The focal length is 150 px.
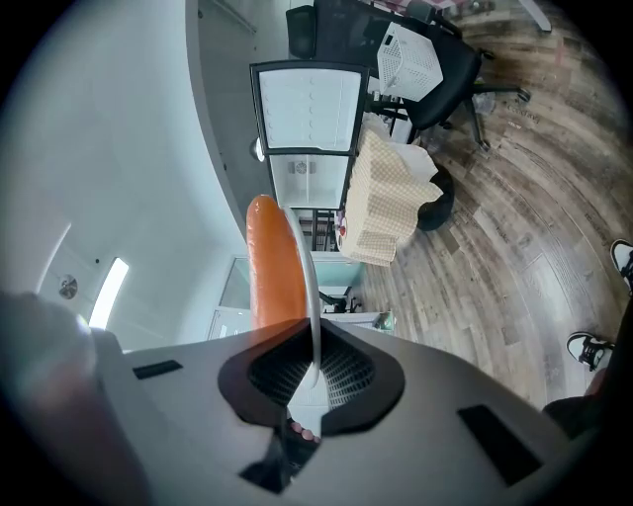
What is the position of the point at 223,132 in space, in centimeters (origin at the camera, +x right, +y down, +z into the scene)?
(-190.6, -234.5, 225.6)

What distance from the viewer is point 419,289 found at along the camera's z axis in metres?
1.134

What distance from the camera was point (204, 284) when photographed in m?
1.977

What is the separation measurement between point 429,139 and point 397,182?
0.908m

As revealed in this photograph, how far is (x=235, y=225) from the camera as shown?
6.645ft

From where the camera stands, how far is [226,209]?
177.9cm

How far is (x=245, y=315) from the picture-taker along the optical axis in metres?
1.757

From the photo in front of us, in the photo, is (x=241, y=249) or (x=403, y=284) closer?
(x=403, y=284)

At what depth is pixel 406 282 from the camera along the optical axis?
4.399 ft

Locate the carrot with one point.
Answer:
[274,267]

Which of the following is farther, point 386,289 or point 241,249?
point 241,249

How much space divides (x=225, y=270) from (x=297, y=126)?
7.587 feet

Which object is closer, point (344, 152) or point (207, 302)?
point (344, 152)

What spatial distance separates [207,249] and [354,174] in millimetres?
2784

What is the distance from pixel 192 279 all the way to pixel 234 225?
46.17 inches

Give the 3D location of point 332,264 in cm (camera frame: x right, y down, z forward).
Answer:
(24.6, 25.0, 239.8)

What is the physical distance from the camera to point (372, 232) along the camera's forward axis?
67.3cm

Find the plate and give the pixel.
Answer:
(310,296)

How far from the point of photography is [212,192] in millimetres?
1565
